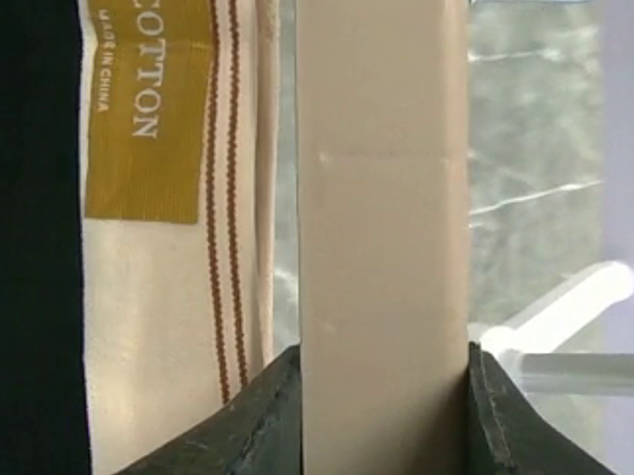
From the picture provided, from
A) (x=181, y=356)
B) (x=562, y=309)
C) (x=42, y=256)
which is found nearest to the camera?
(x=181, y=356)

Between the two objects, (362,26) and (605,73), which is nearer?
(362,26)

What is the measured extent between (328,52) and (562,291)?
466mm

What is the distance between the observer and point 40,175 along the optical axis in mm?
220

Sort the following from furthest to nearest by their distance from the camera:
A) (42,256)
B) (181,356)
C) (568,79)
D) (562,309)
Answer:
(568,79) > (562,309) > (42,256) > (181,356)

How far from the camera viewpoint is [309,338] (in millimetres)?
125

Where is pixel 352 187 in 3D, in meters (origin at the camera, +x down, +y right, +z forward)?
(-0.008, 0.006, 0.125)

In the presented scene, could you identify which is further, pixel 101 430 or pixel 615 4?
pixel 615 4

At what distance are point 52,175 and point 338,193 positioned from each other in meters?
0.122

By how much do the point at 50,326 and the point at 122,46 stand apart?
0.333 feet

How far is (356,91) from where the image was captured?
0.125 meters

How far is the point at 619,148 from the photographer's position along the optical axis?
0.607 metres

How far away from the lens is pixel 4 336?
8.65 inches

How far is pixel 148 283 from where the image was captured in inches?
5.70

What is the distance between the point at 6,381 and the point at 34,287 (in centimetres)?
2.7

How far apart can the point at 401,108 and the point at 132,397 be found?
0.073 metres

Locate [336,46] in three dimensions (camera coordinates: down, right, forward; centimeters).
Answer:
(-3.1, 0.3, 12.5)

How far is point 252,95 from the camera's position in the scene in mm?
140

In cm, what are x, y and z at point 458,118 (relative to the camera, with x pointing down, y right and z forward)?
(-1.9, 2.3, 12.5)

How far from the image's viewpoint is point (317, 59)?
0.412ft

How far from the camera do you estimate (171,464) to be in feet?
0.298

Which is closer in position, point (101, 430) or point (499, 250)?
point (101, 430)

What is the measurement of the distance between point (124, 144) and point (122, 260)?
0.82 inches
